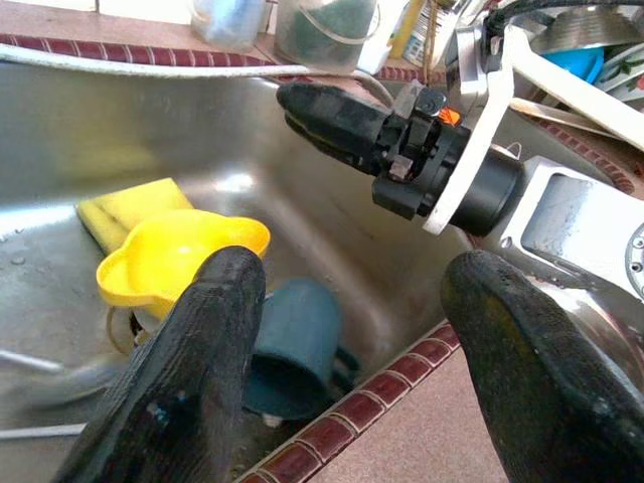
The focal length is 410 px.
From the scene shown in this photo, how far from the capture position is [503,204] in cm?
20.9

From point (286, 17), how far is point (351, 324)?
0.315 m

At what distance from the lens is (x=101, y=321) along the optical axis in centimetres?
32.5

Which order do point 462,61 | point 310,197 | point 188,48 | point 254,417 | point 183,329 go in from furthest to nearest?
1. point 310,197
2. point 188,48
3. point 254,417
4. point 462,61
5. point 183,329

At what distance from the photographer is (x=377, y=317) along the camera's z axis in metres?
0.417

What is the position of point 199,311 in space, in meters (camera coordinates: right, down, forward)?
(-0.022, 0.013, 0.071)

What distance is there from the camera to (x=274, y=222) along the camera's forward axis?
471mm

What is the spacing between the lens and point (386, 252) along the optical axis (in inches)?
15.98

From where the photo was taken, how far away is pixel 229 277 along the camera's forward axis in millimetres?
86

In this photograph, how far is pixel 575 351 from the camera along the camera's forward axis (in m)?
0.064

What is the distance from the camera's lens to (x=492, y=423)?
8.0cm

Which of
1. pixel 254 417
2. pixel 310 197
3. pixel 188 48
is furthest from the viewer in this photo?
pixel 310 197

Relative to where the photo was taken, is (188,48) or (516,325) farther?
(188,48)

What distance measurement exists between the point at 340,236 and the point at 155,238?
187mm

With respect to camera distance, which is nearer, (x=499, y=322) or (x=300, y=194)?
(x=499, y=322)

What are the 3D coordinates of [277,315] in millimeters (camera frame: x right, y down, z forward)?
(-37, 57, 304)

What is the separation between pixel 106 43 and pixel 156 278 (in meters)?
0.191

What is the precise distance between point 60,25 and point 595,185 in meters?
0.386

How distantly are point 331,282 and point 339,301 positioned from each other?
0.024 m

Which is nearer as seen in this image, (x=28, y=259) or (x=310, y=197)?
(x=28, y=259)

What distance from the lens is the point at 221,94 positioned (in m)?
0.391

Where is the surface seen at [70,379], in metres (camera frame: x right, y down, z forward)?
(-0.181, 0.099, 0.285)

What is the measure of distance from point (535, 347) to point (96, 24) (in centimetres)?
40.8
